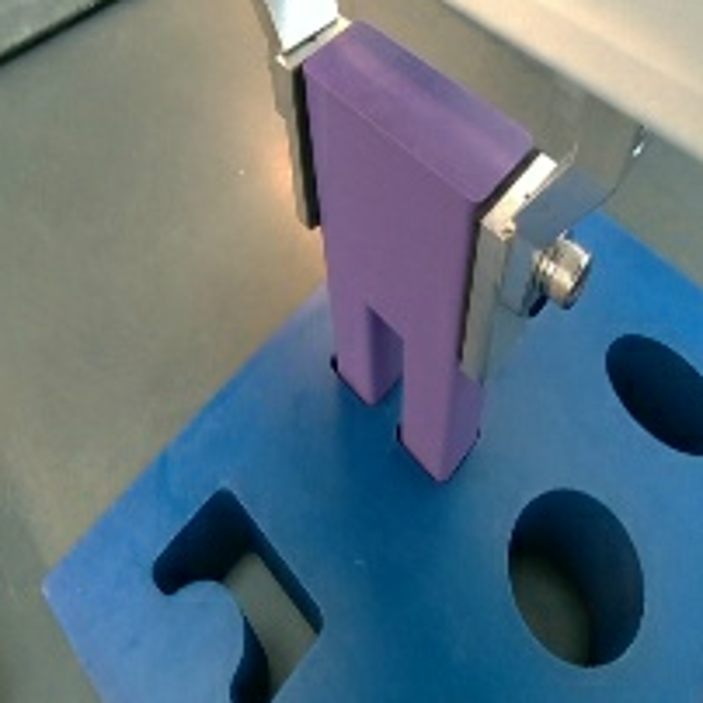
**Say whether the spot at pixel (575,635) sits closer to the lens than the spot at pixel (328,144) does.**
no

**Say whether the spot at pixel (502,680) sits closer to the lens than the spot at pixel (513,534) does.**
yes

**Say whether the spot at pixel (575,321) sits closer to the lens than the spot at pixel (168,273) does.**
yes

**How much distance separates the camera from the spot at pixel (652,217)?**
about 0.296 metres

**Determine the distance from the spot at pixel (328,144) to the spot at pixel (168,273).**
about 0.175 metres

